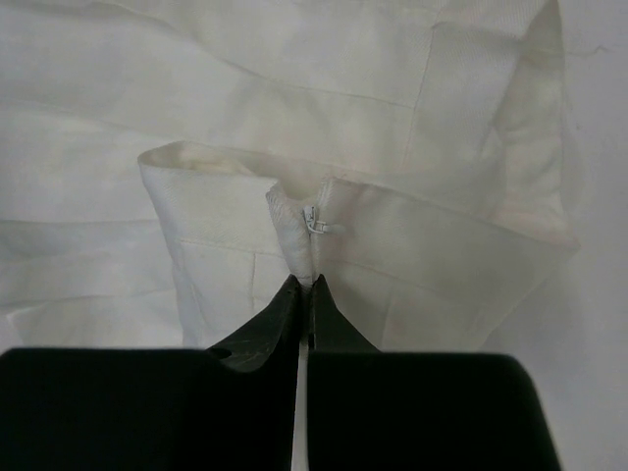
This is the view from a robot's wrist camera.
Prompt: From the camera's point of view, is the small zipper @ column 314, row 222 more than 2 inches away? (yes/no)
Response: Yes.

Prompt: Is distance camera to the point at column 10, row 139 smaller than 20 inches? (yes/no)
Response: Yes.

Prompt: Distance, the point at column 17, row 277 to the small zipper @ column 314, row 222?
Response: Roughly 12 inches.

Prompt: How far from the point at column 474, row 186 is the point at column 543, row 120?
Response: Roughly 2 inches.

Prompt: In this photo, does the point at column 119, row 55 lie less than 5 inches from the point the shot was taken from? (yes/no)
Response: No.

